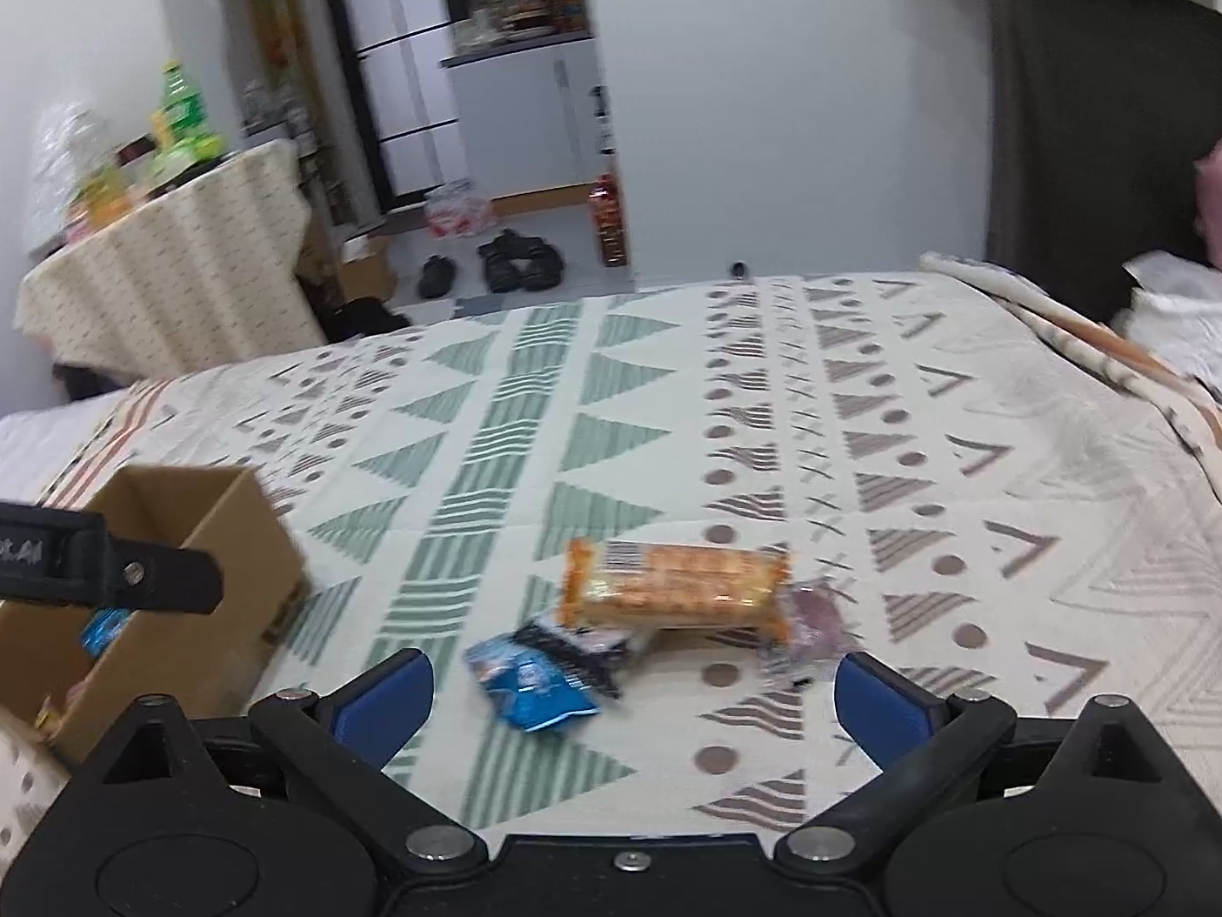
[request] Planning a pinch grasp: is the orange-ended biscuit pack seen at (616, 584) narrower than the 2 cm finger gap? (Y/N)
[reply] N.
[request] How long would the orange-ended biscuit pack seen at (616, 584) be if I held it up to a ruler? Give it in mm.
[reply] I'd guess 96 mm.
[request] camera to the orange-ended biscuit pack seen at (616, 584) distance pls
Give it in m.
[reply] Roughly 0.282 m.
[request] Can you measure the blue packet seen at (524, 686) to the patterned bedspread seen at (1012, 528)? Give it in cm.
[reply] The distance is about 27.4 cm.
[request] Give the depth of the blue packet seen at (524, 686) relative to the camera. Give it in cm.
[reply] Looks like 27.5 cm.
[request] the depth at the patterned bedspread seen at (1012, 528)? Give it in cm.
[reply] Roughly 32.2 cm.
